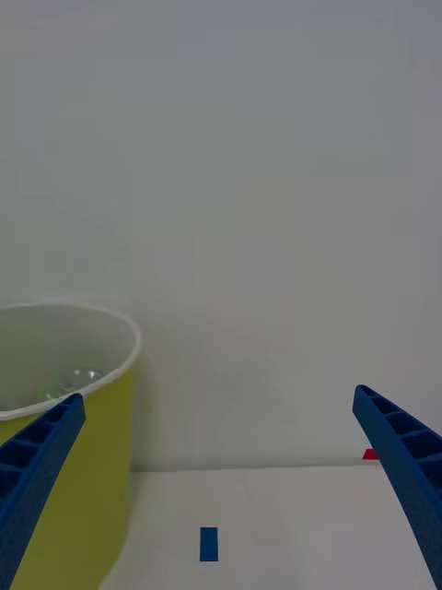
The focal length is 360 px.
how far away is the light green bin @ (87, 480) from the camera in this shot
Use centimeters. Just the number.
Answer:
27.7
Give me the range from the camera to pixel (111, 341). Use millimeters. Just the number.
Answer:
371
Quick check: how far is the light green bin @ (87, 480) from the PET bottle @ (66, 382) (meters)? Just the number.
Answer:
0.150
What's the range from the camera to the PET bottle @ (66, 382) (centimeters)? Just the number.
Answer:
40.2
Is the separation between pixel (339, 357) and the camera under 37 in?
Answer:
yes
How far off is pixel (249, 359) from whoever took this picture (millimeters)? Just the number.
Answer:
424
